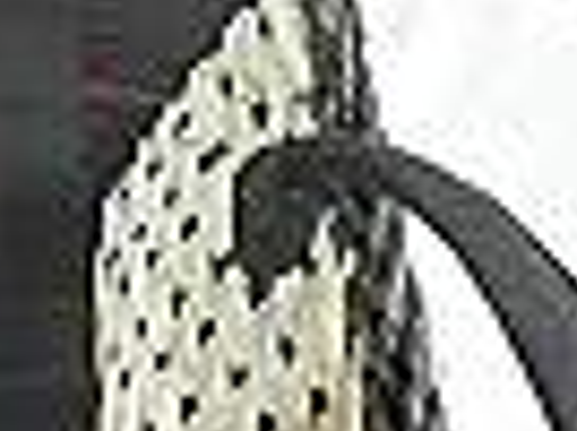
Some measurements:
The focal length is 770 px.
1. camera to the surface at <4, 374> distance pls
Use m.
0.85
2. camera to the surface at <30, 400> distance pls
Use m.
0.86
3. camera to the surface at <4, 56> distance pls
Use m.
0.93
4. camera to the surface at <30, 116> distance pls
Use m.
0.92
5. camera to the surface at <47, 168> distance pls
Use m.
0.92
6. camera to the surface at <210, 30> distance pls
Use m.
1.08
